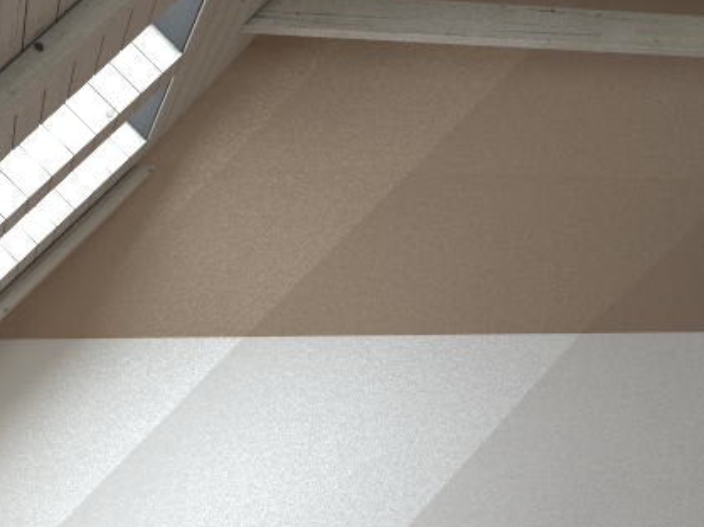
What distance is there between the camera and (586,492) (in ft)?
14.0

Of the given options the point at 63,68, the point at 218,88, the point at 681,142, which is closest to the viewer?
the point at 63,68

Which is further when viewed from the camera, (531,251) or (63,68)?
(531,251)

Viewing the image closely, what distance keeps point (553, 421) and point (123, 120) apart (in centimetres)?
175

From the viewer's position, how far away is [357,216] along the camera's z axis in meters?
4.04

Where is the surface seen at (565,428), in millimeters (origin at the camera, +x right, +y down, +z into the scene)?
(626, 484, 4303)

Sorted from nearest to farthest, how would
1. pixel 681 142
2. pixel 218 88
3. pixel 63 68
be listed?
pixel 63 68
pixel 218 88
pixel 681 142

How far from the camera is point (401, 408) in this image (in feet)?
13.8

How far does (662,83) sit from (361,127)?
0.84 m

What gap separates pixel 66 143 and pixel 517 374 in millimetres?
1779

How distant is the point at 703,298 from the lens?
174 inches

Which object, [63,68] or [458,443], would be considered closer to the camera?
[63,68]

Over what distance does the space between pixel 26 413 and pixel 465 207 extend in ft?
4.27

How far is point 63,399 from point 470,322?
1.16m

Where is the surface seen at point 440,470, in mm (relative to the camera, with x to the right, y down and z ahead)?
(252, 591, 4185)

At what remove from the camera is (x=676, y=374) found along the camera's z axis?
4.42 metres

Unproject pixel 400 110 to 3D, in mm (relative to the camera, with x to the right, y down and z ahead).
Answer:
(128, -393, 3937)

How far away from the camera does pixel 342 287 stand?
4.12 metres

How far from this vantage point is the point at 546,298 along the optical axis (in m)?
4.29

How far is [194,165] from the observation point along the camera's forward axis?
153 inches

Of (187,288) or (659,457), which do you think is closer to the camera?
(187,288)

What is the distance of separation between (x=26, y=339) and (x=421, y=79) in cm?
124

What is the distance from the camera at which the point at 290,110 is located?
12.7 feet
